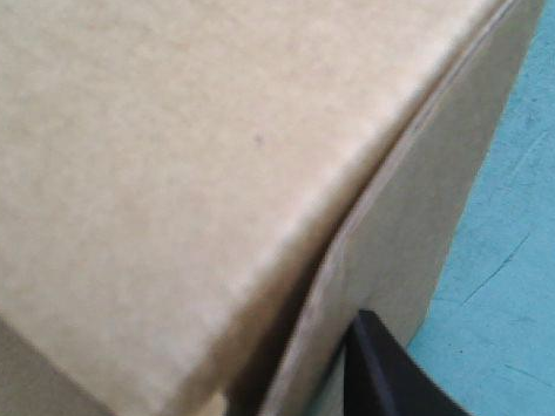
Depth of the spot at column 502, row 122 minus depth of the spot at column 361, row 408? 18.1 cm
